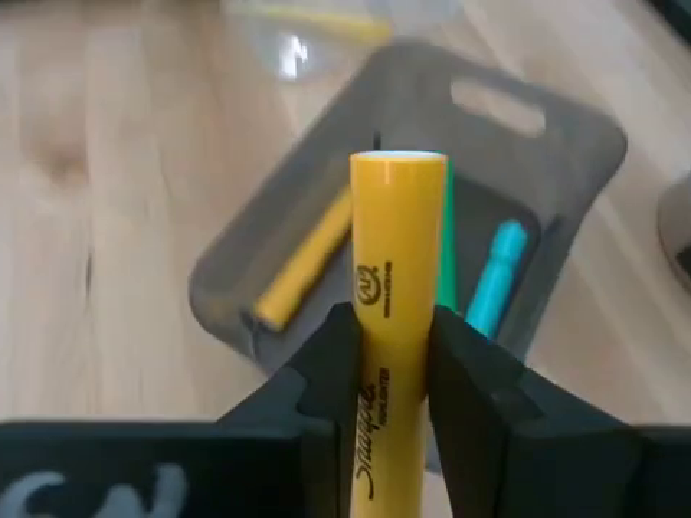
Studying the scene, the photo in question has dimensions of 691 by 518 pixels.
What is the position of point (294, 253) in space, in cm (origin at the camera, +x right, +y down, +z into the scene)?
(-3.0, -0.3, 27.6)

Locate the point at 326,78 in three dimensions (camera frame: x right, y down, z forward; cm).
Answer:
(-1.5, -13.9, 35.9)

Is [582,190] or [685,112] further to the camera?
[685,112]

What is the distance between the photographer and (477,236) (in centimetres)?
29.3

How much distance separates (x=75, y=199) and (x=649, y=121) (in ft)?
1.352

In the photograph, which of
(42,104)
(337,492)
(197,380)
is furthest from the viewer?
(42,104)

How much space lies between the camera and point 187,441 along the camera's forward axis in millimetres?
36

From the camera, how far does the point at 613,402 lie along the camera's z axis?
25.5 centimetres

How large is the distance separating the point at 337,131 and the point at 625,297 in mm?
201

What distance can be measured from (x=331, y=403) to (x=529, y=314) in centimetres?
21.7

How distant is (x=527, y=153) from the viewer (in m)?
0.277

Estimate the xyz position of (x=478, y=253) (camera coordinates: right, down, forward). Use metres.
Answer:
(0.082, -0.003, 0.288)

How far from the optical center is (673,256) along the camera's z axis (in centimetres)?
28.7

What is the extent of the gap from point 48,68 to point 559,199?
38.3 cm

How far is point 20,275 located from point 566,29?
0.448m

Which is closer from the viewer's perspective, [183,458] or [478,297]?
[183,458]

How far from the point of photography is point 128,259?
286 millimetres

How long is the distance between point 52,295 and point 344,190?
184 mm

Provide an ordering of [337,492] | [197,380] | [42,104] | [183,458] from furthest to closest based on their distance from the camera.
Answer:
[42,104]
[197,380]
[337,492]
[183,458]

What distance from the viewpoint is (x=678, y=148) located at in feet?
1.106

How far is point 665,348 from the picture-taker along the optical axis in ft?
0.884

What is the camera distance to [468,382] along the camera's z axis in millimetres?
73

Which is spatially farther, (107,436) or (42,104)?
(42,104)
